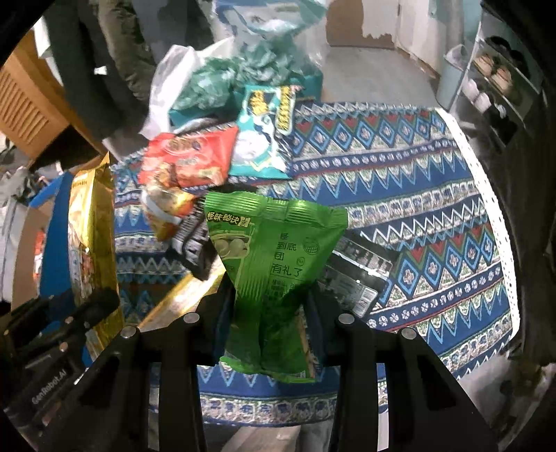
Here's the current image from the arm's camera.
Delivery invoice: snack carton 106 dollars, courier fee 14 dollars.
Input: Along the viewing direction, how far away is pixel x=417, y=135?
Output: 255 mm
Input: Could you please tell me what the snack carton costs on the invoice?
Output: 106 dollars
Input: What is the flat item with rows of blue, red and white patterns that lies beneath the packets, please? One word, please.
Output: Rug
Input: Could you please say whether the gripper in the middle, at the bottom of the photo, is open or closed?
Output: It is open, with its two dark fingers apart on either side of a green packet.
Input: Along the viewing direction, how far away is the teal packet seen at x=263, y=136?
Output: 267 mm
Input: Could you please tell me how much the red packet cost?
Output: Sorry, the photo can't show that.
